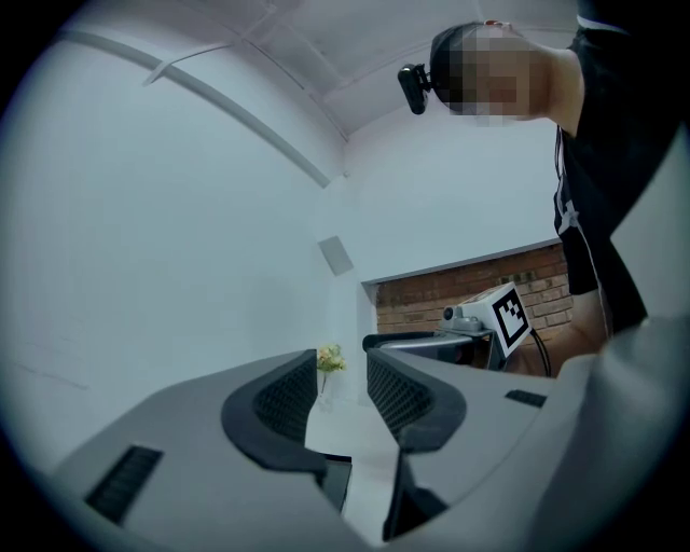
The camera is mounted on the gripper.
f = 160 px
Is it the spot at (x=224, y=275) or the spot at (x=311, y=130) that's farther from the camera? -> The spot at (x=311, y=130)
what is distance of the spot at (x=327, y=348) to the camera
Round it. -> 68 centimetres
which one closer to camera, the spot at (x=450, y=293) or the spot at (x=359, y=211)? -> The spot at (x=450, y=293)
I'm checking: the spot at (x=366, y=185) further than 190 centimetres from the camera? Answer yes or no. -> No
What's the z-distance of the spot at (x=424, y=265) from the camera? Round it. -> 74 centimetres
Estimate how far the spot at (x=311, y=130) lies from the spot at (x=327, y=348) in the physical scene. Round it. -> 146 centimetres
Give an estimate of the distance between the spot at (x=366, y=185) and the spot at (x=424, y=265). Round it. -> 75 centimetres
